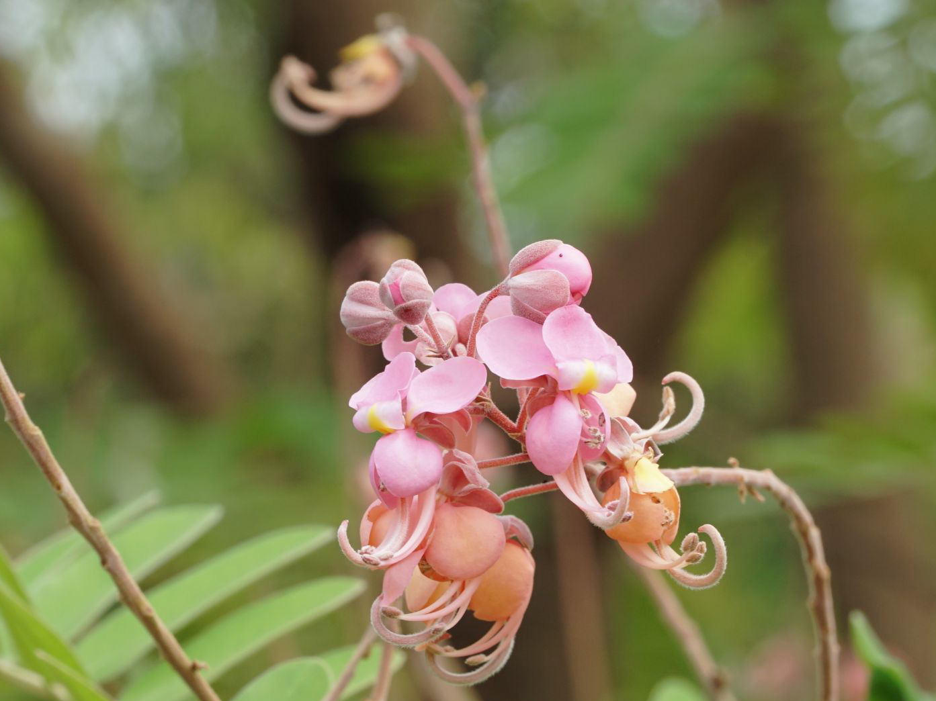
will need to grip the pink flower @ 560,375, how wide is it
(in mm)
20 millimetres.
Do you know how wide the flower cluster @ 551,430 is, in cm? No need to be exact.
6 centimetres.
